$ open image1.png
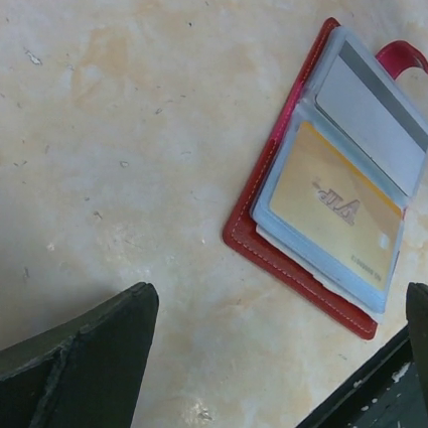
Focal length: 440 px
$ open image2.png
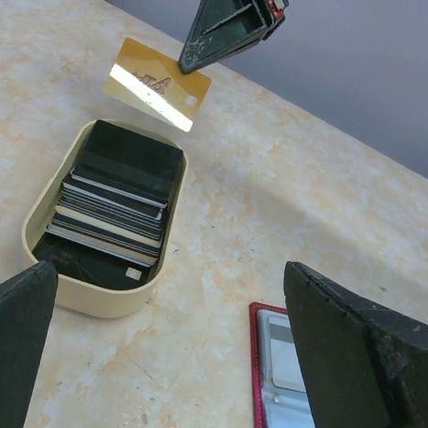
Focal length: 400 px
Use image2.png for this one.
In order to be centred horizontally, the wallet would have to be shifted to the left.
